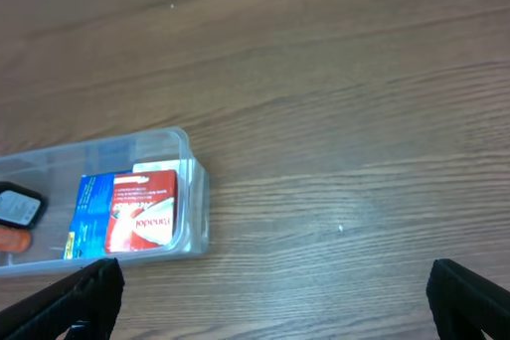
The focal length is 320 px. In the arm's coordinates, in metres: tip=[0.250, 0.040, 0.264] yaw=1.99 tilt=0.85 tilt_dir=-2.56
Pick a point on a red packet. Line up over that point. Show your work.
Red packet: pixel (144, 192)
Where the gripper would land: (317, 293)
Offset right in the image ≈ -0.181 m
Offset up in the image ≈ 0.100 m
Image right, in the arm's axes = (cos(yaw), sin(yaw)) = (cos(1.99), sin(1.99)) = (-0.407, 0.913)
Image up, in the arm's axes = (-sin(yaw), cos(yaw)) = (-0.913, -0.407)
Move = offset right * image right + offset up * image up = -0.181 * (-0.407, 0.913) + 0.100 * (-0.913, -0.407) = (-0.018, -0.206) m
Target = tip + move = (0.250, 0.040) + (-0.018, -0.206) = (0.232, -0.166) m
Distance to move = sqrt((-0.018)^2 + (-0.206)^2) = 0.207 m
Lined up to begin with (within 0.02 m)? 0.207 >= 0.02, so no
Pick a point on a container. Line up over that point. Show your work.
Container: pixel (49, 169)
Where the gripper would land: (317, 293)
Offset right in the image ≈ -0.330 m
Offset up in the image ≈ 0.142 m
Image right, in the arm's axes = (cos(yaw), sin(yaw)) = (cos(1.99), sin(1.99)) = (-0.407, 0.913)
Image up, in the arm's axes = (-sin(yaw), cos(yaw)) = (-0.913, -0.407)
Move = offset right * image right + offset up * image up = -0.330 * (-0.407, 0.913) + 0.142 * (-0.913, -0.407) = (0.005, -0.359) m
Target = tip + move = (0.250, 0.040) + (0.005, -0.359) = (0.255, -0.319) m
Distance to move = sqrt(0.005^2 + (-0.359)^2) = 0.359 m
Lined up to begin with (within 0.02 m)? 0.359 >= 0.02, so no
